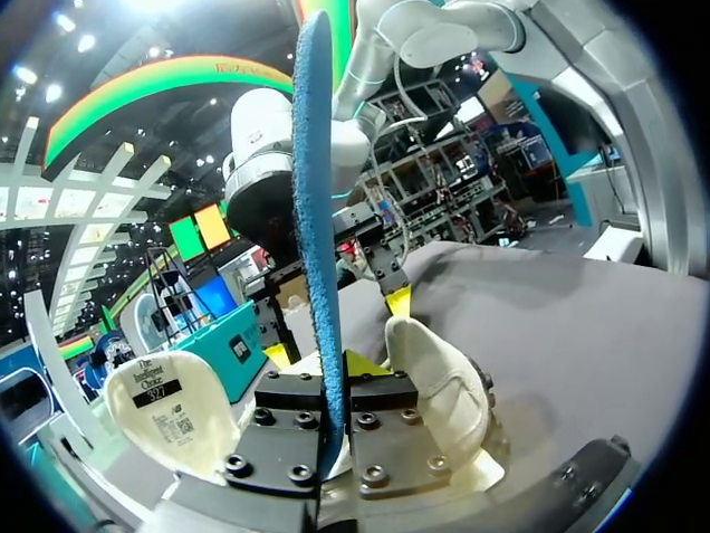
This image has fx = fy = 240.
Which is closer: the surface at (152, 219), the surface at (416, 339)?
surface at (416, 339)
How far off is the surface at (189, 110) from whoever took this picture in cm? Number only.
309
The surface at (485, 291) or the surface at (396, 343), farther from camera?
surface at (485, 291)
